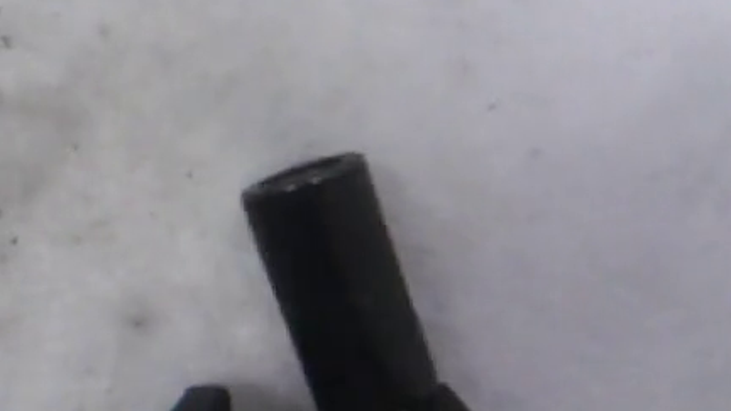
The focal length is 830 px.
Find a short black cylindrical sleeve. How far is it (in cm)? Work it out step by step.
Position in the image: (340, 284)
Edges: (281, 311), (400, 272)
Size in pixels = √((400 - 281)² + (311 - 272)²) = 125 px
Physical size ≈ 1.7 cm
Depth = focal length × physical size / size in pixels = 830 × 1.7 / 125 = 11.3 cm
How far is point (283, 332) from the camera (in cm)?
12.4
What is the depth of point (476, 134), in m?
0.121
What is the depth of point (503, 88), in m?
0.120
